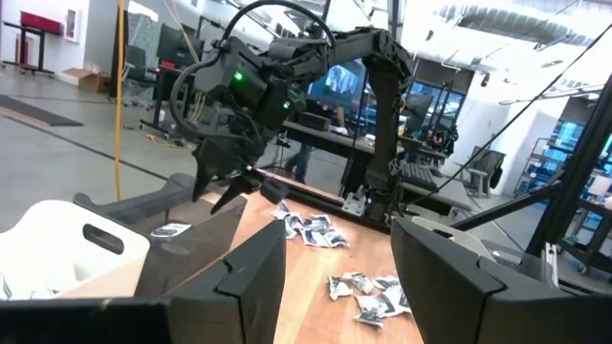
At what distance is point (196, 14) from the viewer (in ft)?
16.073

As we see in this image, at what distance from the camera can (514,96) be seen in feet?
15.746

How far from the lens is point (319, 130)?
1237 mm

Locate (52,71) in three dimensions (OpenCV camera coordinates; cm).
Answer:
(-448.4, -182.2, 536.2)

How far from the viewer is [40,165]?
257.5 cm

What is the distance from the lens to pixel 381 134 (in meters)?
0.668

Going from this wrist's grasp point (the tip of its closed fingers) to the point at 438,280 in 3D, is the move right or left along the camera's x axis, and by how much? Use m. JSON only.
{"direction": "right", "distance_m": 0.021}

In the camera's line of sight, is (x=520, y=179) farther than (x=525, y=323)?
Yes

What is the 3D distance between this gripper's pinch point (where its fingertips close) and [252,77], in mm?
307

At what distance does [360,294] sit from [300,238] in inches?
6.80

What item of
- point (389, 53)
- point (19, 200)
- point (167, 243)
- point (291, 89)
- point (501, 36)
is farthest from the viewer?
point (501, 36)

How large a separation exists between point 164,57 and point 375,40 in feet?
14.551

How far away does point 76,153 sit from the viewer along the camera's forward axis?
303.0 cm

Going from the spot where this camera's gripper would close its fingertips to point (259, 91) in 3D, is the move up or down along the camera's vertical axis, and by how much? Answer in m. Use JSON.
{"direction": "up", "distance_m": 0.123}

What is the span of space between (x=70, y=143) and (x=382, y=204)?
368.7cm

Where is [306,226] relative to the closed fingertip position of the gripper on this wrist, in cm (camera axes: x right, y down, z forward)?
(-1.4, 8.7, 53.0)

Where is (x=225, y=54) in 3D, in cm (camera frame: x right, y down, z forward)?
(-9.7, -14.1, 36.1)

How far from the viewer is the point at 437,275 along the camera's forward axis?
7.5 centimetres

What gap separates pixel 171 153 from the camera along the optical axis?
3868mm

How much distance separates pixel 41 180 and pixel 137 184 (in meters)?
0.654

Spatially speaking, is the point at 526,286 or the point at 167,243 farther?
the point at 167,243

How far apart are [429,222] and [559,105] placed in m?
5.429

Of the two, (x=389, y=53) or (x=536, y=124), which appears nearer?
(x=389, y=53)

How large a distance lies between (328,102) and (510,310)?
1.353m

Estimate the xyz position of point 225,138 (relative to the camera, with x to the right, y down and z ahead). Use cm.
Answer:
(-10.3, -4.6, 38.4)

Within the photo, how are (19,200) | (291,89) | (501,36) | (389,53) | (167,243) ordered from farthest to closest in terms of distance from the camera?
(501,36) > (19,200) > (389,53) > (291,89) > (167,243)

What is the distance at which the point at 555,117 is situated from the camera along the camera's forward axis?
4666 mm
